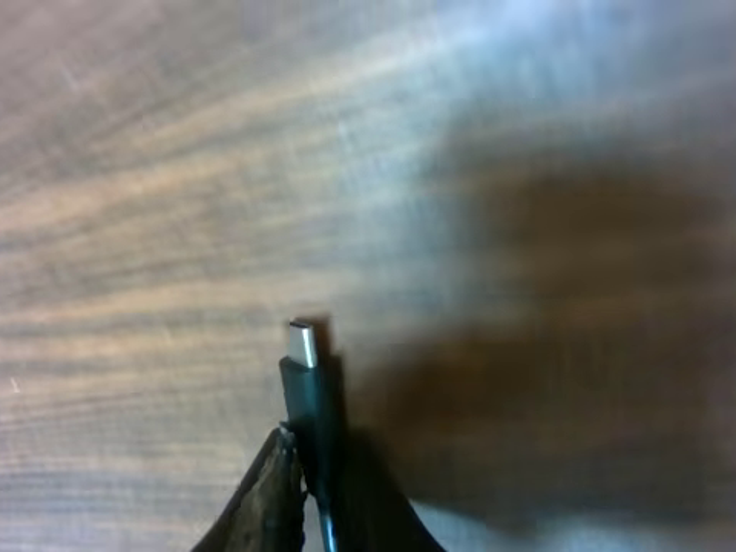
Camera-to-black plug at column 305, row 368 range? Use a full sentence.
The black plug at column 305, row 368 appears at a camera distance of 8.2 cm.
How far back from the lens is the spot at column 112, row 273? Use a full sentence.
The spot at column 112, row 273 is at a depth of 10.1 cm.
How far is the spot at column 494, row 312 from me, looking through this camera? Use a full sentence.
The distance from the camera to the spot at column 494, row 312 comes out to 8.3 cm.
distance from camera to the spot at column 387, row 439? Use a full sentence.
The camera sees the spot at column 387, row 439 at a depth of 9.2 cm.
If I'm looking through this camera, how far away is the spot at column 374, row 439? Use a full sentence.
From the lens, the spot at column 374, row 439 is about 9.3 cm away.
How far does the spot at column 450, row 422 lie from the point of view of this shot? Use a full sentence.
The spot at column 450, row 422 has a depth from the camera of 8.9 cm.
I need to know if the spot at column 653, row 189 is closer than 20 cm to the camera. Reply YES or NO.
YES
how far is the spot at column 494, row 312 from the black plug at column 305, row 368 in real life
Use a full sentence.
The distance separating the black plug at column 305, row 368 and the spot at column 494, row 312 is roughly 3.2 cm.
